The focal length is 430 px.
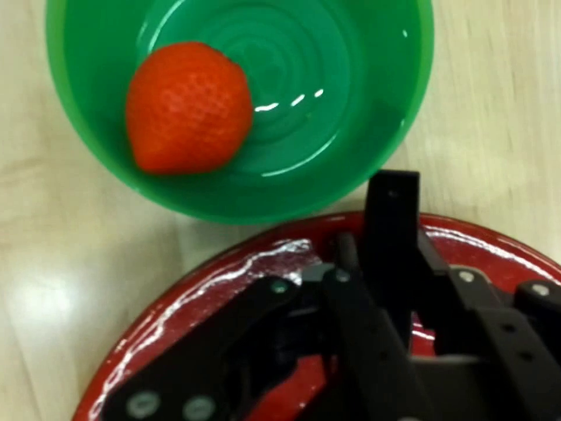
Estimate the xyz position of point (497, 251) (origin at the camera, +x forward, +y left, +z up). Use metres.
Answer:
(0.177, -0.092, -0.017)

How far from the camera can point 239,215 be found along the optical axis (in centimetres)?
15.7

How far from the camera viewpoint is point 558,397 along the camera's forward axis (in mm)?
70

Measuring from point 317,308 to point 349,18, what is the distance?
12.2cm

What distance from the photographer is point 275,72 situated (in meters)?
0.183

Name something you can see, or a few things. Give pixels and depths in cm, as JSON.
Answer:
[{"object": "green-blue bowl", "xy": [338, 145], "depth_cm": 18.0}, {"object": "red strawberry", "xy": [189, 107], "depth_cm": 13.9}]

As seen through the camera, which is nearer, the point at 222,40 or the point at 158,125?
the point at 158,125

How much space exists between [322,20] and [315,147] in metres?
0.054

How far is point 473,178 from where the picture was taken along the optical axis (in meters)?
0.192

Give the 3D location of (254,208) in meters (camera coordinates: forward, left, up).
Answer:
(0.162, 0.010, 0.001)

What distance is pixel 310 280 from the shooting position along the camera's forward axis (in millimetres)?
123

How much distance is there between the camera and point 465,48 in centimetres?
19.3

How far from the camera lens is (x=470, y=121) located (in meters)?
0.193

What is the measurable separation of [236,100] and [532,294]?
108 millimetres

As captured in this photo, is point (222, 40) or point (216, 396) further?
point (222, 40)

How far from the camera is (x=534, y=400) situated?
70 mm

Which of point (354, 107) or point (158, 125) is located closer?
point (158, 125)

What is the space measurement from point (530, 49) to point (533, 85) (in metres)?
0.017
